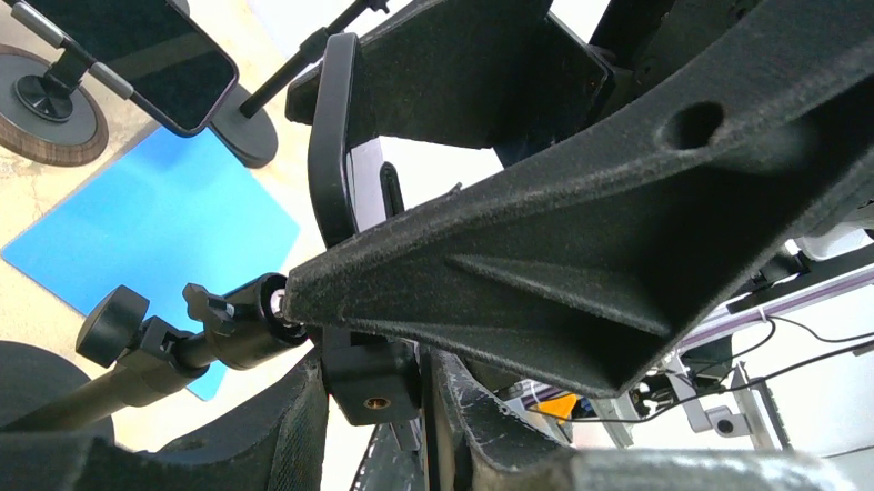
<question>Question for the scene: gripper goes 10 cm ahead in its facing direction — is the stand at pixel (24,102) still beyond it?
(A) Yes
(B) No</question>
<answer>A</answer>
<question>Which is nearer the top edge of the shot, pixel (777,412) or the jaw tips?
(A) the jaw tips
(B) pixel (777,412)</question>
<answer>A</answer>
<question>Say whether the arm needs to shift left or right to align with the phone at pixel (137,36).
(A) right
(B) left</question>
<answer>B</answer>
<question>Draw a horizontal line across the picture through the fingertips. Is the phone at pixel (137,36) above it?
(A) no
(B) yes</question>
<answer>B</answer>
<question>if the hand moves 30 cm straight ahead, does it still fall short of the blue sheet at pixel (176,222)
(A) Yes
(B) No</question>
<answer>B</answer>
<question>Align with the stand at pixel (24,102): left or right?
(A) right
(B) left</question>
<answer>B</answer>
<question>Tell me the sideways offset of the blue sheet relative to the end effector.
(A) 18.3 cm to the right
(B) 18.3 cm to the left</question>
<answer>B</answer>
